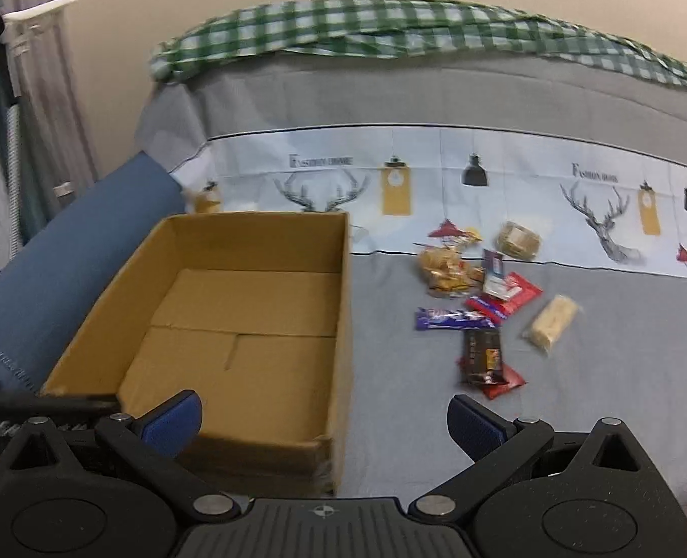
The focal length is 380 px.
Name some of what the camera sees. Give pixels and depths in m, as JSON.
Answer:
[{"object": "brown cake pack", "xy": [520, 239], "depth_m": 0.584}, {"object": "crinkled orange bag", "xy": [444, 269], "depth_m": 0.519}, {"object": "dark bar", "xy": [482, 354], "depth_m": 0.408}, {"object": "purple bar", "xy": [450, 319], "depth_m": 0.468}, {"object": "pale cracker pack", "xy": [550, 322], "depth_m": 0.443}, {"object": "printed deer cloth", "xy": [581, 190], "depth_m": 0.644}]

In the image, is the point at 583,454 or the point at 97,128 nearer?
the point at 583,454

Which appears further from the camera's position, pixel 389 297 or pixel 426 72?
pixel 426 72

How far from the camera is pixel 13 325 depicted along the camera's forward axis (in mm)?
295

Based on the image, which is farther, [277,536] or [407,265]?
[407,265]

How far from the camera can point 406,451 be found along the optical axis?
1.126ft

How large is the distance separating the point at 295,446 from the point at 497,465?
190 millimetres

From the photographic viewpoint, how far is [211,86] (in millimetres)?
640

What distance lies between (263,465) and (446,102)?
66.6 cm

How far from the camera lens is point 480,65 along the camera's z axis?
60.5cm

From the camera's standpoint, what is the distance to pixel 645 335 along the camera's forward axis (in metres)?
0.436

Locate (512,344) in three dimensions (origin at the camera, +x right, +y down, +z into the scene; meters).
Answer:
(0.217, 0.080, 0.445)

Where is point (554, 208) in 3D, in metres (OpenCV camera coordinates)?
(0.416, -0.144, 0.654)

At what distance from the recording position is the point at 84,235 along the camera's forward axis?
43.9 cm

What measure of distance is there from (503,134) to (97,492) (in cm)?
76.8

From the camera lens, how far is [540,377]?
401 mm

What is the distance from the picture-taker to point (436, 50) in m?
0.593

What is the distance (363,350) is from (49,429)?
1.313 feet
